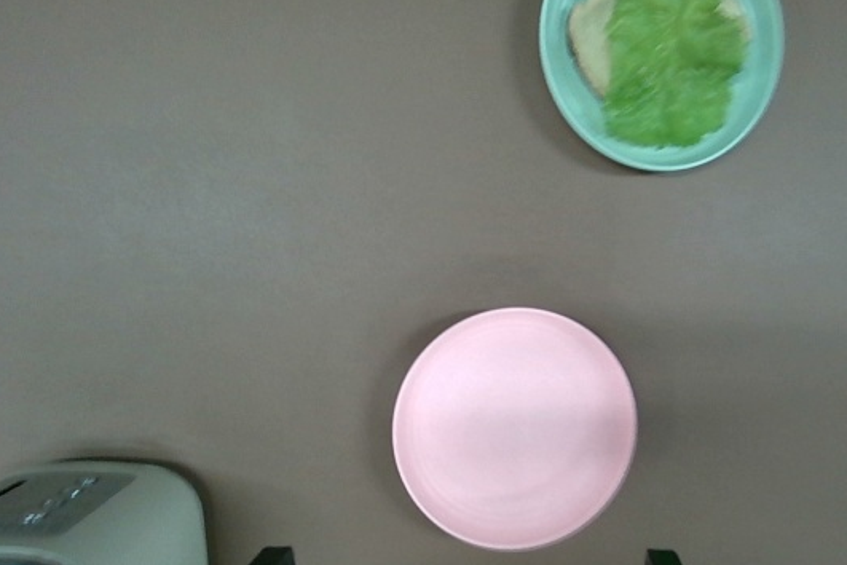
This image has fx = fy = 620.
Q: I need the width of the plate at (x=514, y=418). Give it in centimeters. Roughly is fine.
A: 20
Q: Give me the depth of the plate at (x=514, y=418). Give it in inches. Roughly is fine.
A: 21
